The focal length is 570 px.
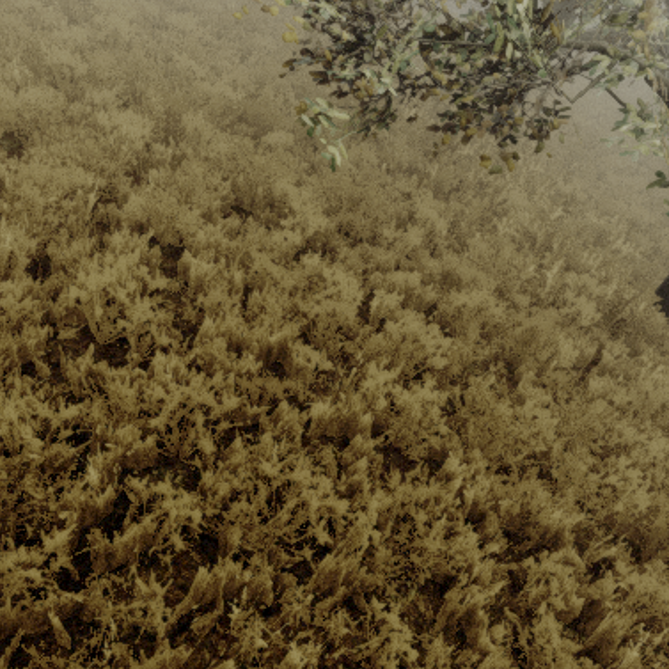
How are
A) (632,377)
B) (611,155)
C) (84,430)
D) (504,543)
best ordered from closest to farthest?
(84,430), (504,543), (632,377), (611,155)

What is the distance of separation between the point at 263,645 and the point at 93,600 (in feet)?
3.21

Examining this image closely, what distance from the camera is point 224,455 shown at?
4242 millimetres

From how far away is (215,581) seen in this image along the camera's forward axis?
136 inches

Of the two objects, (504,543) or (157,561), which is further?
(504,543)

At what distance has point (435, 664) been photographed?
12.0 feet

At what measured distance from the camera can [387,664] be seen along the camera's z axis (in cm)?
335

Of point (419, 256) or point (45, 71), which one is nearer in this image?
point (419, 256)

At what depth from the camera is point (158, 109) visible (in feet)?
23.7

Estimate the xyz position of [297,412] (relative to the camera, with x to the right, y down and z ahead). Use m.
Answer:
(-0.26, 0.60, 4.51)

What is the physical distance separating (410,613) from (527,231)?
6219mm

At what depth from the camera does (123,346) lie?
491 cm

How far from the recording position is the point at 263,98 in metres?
8.63

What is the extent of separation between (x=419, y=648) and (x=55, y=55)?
7.82 m

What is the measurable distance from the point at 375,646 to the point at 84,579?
1730 mm

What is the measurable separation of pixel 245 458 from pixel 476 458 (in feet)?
6.22

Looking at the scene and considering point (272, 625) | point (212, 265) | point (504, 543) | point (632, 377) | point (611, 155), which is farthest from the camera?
point (611, 155)

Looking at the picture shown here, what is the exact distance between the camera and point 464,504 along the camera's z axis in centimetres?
455

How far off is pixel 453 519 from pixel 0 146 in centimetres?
569

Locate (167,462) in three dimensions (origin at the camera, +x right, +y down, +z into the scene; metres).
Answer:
(-1.15, 0.89, 4.22)

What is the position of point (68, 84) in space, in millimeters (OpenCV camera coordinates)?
(-3459, -3323, 7759)

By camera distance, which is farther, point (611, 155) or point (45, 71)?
point (611, 155)

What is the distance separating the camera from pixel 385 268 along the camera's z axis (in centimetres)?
668
